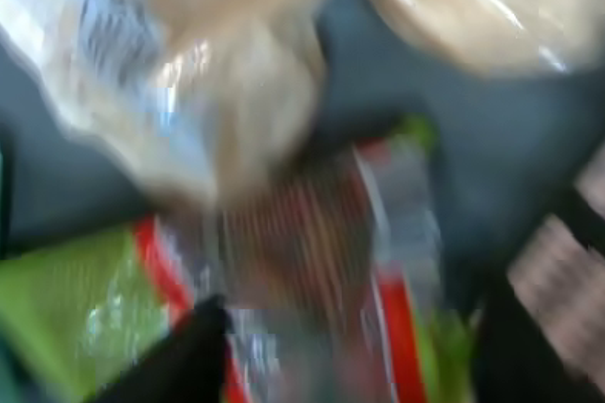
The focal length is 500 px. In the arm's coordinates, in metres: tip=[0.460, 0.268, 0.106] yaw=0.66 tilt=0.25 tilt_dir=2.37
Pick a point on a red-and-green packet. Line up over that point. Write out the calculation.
Red-and-green packet: pixel (365, 253)
Where the gripper would land: (347, 215)
Offset right in the picture ≈ 0.006 m
Offset up in the picture ≈ -0.011 m
Picture right, in the arm's axes = (cos(yaw), sin(yaw)) = (cos(0.66), sin(0.66)) = (0.790, 0.613)
Picture up, in the arm's axes = (-sin(yaw), cos(yaw)) = (-0.613, 0.790)
Move = offset right · picture right + offset up · picture up = 0.006 · (0.790, 0.613) + (-0.011) · (-0.613, 0.790) = (0.011, -0.005) m
Goal = tip + move = (0.460, 0.268) + (0.011, -0.005) = (0.471, 0.263) m
Length of the move = √(0.011² + (-0.005)²) = 0.012 m
Lined up to begin with (within 0.02 m)? 0.012 < 0.02, so yes
